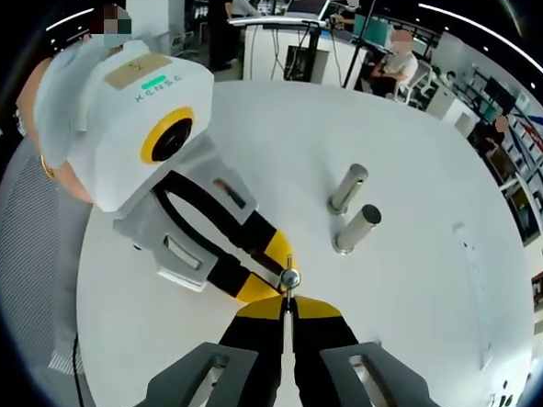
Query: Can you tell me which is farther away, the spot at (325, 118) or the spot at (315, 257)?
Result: For the spot at (325, 118) versus the spot at (315, 257), the deeper object is the spot at (325, 118).
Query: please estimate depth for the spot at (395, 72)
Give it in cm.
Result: The spot at (395, 72) has a depth from the camera of 137.4 cm.
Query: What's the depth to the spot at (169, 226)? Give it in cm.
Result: From where the picture was taken, the spot at (169, 226) is about 9.9 cm away.
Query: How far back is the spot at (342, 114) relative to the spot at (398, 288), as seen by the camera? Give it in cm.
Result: The distance from the camera to the spot at (342, 114) minus the distance to the spot at (398, 288) comes out to 18.5 cm.
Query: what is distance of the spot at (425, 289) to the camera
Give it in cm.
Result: The depth at the spot at (425, 289) is 16.6 cm.
